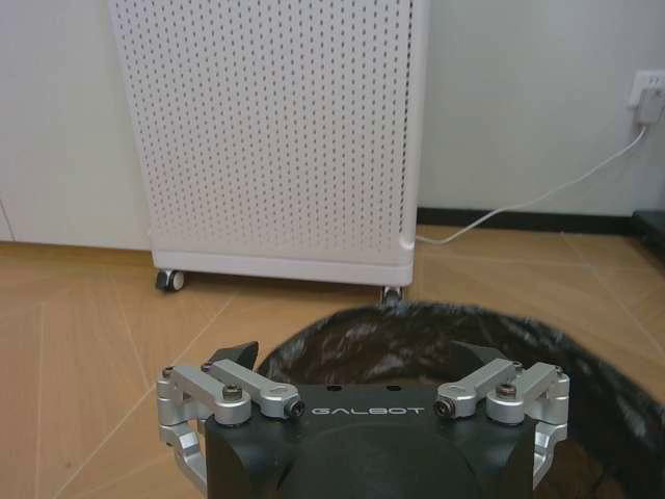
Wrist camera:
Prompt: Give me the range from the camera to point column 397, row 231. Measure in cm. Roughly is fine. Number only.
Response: 74

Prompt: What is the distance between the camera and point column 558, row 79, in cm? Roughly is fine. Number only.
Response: 105

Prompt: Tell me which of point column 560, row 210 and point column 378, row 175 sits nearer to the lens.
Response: point column 378, row 175

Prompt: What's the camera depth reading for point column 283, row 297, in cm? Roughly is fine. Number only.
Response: 86

